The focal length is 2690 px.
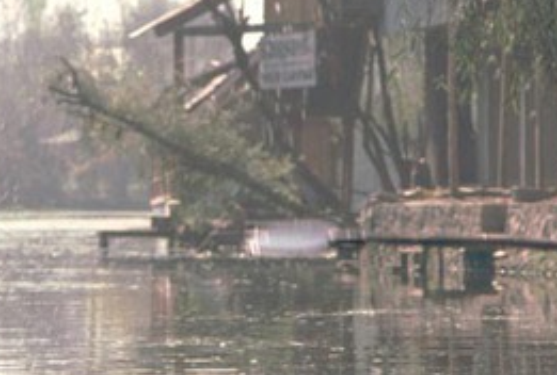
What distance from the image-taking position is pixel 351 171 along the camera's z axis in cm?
5118

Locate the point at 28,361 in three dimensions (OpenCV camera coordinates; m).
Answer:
(-1.94, 1.35, 20.89)

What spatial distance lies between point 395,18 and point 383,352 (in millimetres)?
27107

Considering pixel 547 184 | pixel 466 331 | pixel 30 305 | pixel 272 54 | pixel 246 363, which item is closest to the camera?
pixel 246 363

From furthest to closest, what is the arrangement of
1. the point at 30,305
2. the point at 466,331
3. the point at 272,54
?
the point at 272,54 → the point at 30,305 → the point at 466,331

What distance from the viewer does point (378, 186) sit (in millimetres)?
56292

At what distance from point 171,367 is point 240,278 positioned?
1698 centimetres

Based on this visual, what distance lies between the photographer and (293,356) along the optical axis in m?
21.0

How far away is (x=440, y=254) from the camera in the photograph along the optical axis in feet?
114

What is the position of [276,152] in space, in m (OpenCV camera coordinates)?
(-0.04, -0.64, 49.22)

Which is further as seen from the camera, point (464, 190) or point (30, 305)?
point (464, 190)

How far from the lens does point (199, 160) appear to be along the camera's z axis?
44.5m

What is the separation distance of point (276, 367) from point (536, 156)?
1983cm

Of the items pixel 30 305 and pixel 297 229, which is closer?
pixel 30 305

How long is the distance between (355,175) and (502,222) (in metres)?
22.9

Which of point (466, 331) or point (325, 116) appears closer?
point (466, 331)

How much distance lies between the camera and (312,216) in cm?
4548

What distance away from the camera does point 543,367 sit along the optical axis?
19.5 metres

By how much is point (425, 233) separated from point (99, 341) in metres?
16.1

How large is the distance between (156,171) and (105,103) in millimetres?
7013

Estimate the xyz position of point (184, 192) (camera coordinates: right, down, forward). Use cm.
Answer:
(-159, 9, 4571)

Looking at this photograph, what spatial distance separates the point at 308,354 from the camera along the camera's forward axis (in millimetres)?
21254

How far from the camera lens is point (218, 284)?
115 feet
